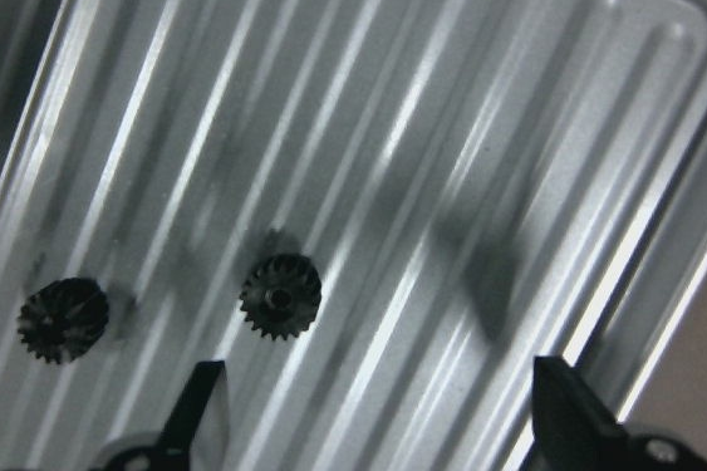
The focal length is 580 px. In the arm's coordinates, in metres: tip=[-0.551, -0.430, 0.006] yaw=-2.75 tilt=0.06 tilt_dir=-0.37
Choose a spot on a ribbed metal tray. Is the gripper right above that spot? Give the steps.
Ribbed metal tray: at (438, 82)
Where the gripper would land: (376, 367)
Error right in the image ≈ 0.018 m
Error up in the image ≈ 0.081 m
Image right, in the arm's axes = (cos(yaw), sin(yaw)) = (cos(-2.75), sin(-2.75)) = (-0.924, -0.382)
Image up, in the arm's axes = (-sin(yaw), cos(yaw)) = (0.382, -0.924)
Move = error right × image right + error up × image up = 0.018 × (-0.924, -0.382) + 0.081 × (0.382, -0.924) = (0.014, -0.082) m
Target = tip + move = (-0.551, -0.430) + (0.014, -0.082) = (-0.537, -0.512) m
Length of the move = √(0.014² + (-0.082)²) = 0.083 m
Lined up (within 0.02 m)? 0.083 ≥ 0.02, so no
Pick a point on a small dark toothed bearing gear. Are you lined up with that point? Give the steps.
Small dark toothed bearing gear: at (279, 295)
Where the gripper would land: (376, 367)
Error right in the image ≈ -0.026 m
Error up in the image ≈ 0.025 m
Image right, in the arm's axes = (cos(yaw), sin(yaw)) = (cos(-2.75), sin(-2.75)) = (-0.924, -0.382)
Image up, in the arm's axes = (-sin(yaw), cos(yaw)) = (0.382, -0.924)
Move = error right × image right + error up × image up = -0.026 × (-0.924, -0.382) + 0.025 × (0.382, -0.924) = (0.034, -0.013) m
Target = tip + move = (-0.551, -0.430) + (0.034, -0.013) = (-0.517, -0.443) m
Length of the move = √(0.034² + (-0.013)²) = 0.036 m
Lined up (within 0.02 m)? 0.036 ≥ 0.02, so no
